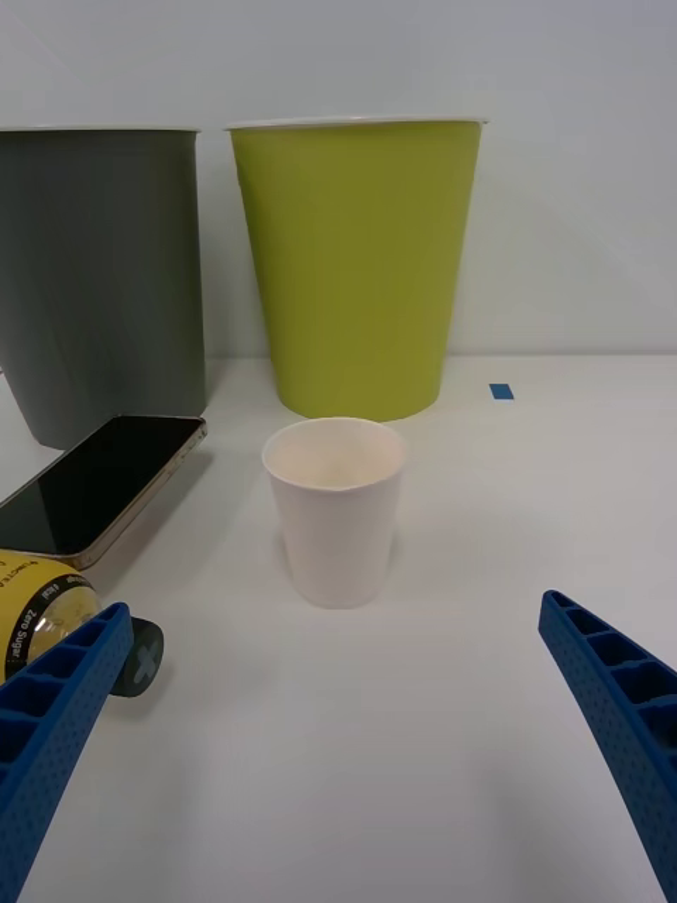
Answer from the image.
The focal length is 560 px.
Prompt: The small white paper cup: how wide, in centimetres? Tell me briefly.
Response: Roughly 5.7cm.

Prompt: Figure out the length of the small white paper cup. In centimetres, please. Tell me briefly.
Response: 10.2cm, roughly.

